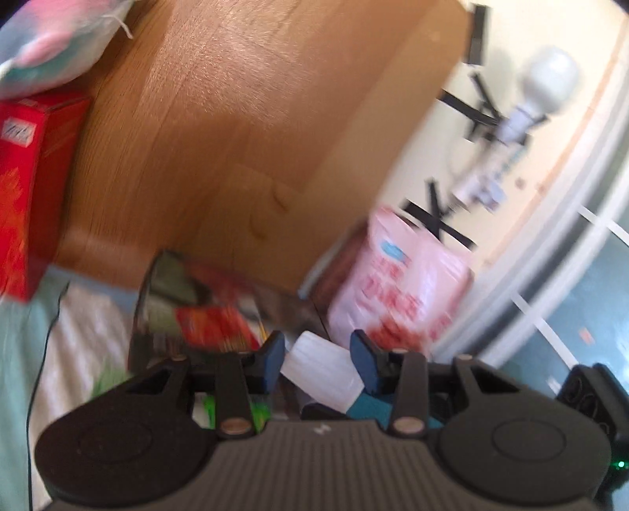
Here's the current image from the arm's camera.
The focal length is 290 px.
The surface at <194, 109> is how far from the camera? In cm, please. About 23.8 cm
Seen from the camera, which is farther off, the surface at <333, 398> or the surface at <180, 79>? The surface at <180, 79>
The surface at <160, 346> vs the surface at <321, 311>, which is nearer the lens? The surface at <160, 346>
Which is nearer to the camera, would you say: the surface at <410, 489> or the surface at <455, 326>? The surface at <410, 489>
